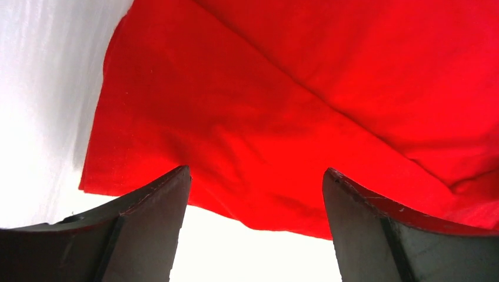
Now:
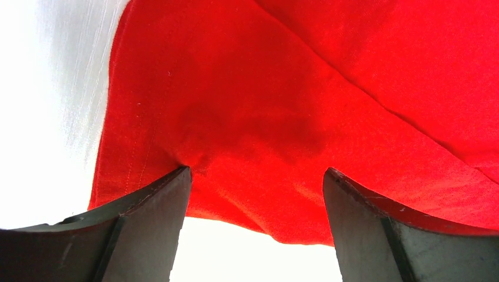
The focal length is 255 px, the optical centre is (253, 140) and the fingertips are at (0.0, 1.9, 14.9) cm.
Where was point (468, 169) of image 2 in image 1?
[407, 162]
